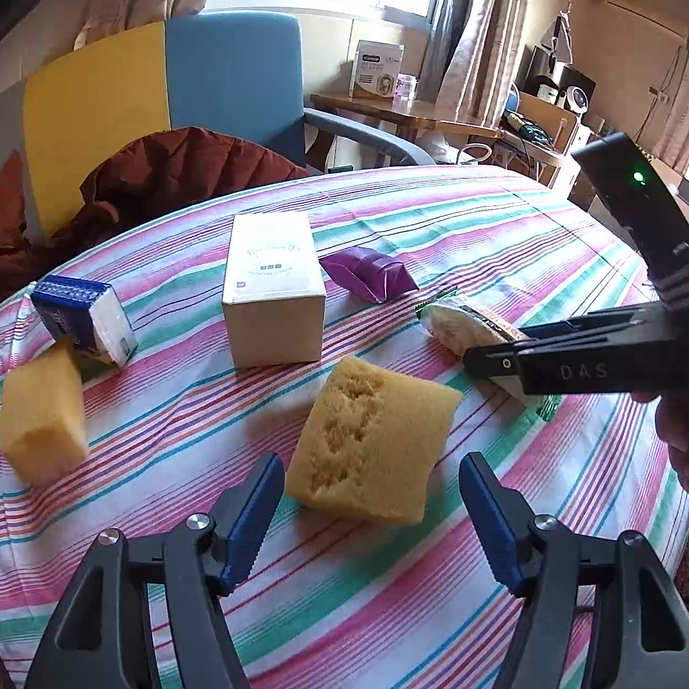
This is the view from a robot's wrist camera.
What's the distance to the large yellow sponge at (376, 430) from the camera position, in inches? Somewhere near 5.4 in.
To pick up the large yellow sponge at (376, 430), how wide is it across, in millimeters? 57 mm wide.
